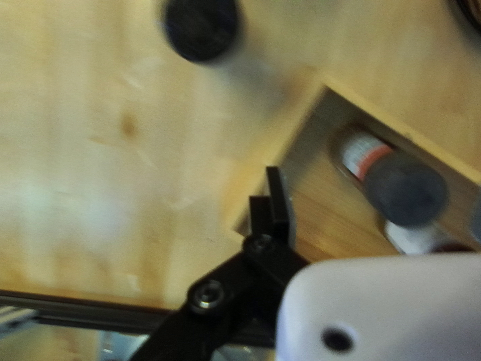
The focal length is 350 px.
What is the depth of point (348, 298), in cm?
8.1
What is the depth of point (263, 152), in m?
0.33
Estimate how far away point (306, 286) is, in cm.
8.6
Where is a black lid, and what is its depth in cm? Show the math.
Position in the image: (201, 20)
Edges: (165, 30), (238, 30)
Span in the image = 238 - 165 = 73 px
Real span ≈ 3.9 cm
Depth = focal length · real span / span in the image = 350 · 3.9 / 73 = 18.7 cm
